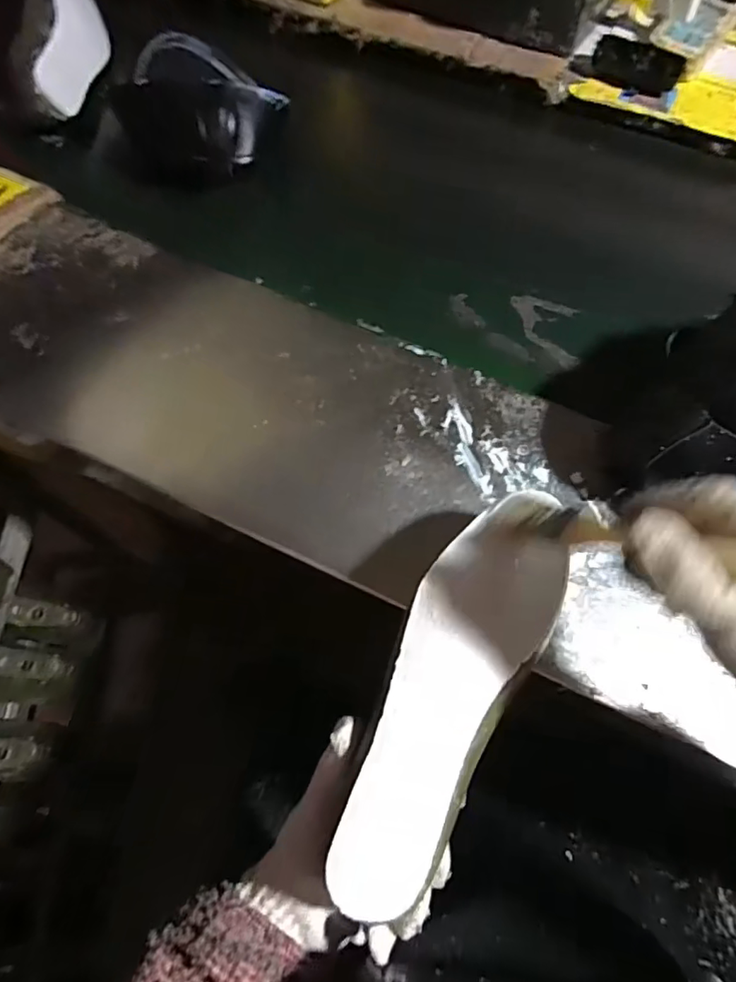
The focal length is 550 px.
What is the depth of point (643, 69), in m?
0.684
